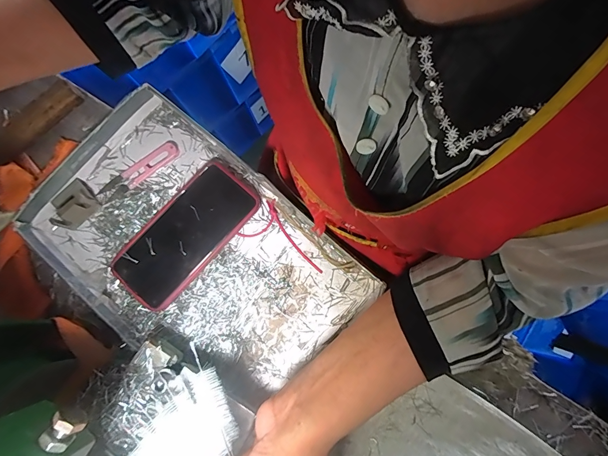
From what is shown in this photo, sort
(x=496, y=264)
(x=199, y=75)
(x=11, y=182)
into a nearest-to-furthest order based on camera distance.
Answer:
(x=496, y=264) < (x=11, y=182) < (x=199, y=75)

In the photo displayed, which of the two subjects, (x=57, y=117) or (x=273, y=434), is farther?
(x=57, y=117)

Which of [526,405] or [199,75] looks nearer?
[526,405]

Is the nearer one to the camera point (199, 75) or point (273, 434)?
point (273, 434)

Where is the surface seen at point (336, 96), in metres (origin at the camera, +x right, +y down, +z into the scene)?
(0.019, -0.076, 0.197)

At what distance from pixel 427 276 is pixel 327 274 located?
121 mm

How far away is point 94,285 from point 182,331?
0.113 metres

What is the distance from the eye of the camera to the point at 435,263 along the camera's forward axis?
0.281 m

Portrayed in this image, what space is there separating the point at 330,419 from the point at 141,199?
1.013 feet

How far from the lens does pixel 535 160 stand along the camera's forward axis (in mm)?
152

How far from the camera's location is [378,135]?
21.5 centimetres

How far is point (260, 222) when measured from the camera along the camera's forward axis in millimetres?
386

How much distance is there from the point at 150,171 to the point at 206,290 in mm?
153

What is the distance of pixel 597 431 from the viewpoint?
0.322 meters

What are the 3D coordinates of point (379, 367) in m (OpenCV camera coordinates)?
(0.055, 0.101, 0.245)

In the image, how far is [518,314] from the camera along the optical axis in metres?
0.243

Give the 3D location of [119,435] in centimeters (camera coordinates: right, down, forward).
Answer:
(-14.8, 16.7, 28.6)

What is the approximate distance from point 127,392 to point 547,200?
1.098 feet

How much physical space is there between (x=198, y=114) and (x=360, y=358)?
2.329ft

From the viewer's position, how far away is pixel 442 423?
0.335 metres

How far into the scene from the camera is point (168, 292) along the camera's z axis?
0.364 m

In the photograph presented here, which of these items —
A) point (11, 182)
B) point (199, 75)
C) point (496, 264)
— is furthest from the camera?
point (199, 75)

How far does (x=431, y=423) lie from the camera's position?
33.6cm
